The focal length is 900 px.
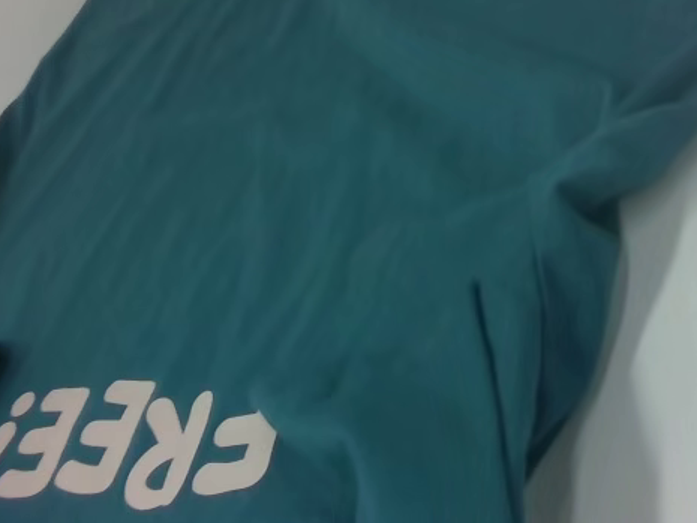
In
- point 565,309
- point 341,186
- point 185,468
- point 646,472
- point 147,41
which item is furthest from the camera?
point 147,41

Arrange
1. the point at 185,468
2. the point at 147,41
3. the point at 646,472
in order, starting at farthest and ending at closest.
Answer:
1. the point at 147,41
2. the point at 185,468
3. the point at 646,472

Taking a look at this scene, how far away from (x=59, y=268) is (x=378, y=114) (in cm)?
19.6

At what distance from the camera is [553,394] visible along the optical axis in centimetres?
27.2

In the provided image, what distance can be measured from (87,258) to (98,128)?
0.130m

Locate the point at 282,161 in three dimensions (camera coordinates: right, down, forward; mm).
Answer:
(-32, -49, 444)

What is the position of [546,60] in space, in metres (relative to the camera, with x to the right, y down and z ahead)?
(0.082, -0.083, 0.382)

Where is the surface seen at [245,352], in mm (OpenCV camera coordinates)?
(-42, 37, 364)

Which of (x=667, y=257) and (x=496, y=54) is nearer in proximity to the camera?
(x=667, y=257)

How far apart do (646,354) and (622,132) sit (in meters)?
0.086

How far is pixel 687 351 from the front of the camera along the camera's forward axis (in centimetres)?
26.9

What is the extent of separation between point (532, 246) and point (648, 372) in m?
0.059

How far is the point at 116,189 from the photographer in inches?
20.30

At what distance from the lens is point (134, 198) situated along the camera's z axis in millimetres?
497

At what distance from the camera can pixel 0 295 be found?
1.659 ft

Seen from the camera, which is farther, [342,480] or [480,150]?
[480,150]

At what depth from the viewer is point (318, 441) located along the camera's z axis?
0.986 ft

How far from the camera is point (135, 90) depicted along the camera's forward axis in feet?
1.924

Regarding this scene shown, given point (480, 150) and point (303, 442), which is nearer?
point (303, 442)

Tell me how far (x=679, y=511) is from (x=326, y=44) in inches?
12.92

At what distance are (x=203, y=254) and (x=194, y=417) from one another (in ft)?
0.321

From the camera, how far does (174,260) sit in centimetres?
43.6

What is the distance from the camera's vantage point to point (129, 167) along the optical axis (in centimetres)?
52.5
